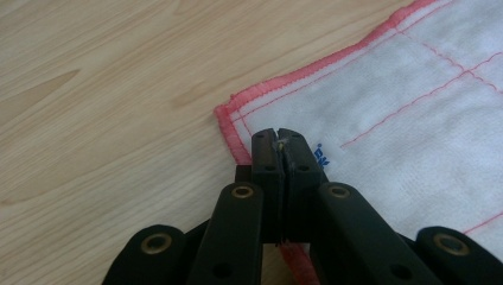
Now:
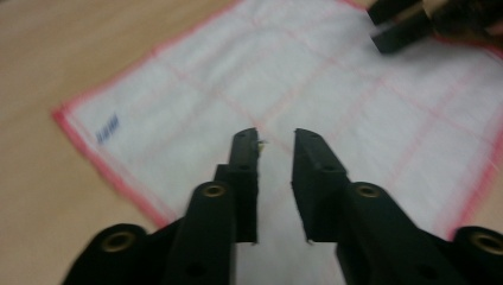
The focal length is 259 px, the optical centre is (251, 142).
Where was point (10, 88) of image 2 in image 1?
[101, 21]
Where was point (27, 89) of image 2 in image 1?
[125, 25]
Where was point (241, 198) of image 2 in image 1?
on the gripper
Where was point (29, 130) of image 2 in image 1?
[133, 93]
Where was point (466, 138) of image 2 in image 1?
out of view
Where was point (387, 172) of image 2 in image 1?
out of view
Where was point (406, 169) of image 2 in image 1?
out of view
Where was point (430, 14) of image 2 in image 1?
out of view
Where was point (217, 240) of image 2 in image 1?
on the gripper
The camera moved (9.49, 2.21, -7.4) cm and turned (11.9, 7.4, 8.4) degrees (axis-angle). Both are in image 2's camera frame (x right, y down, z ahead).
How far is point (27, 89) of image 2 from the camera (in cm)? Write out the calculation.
Match in image 1: (125, 25)
Lens distortion: small
With the camera's turn undone = (125, 25) rotated by (-11.9, -7.4, -8.4) degrees = (78, 100)
Shift in x = 78 - 27 = 51 px
Pixels from centre = 78 - 251 = -173 px
Depth = (focal length · move right - pixels from centre · move ahead) / shift = (259 · 9.49 - (-173) · (-7.4)) / 51 = (2457.91 - 1280.2) / 51 = 1177.71 / 51 = 23.1 cm
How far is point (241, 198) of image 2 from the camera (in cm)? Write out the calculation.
Match in image 1: it moves with the camera, so can't triangulate
Depth ≈ 7.7 cm
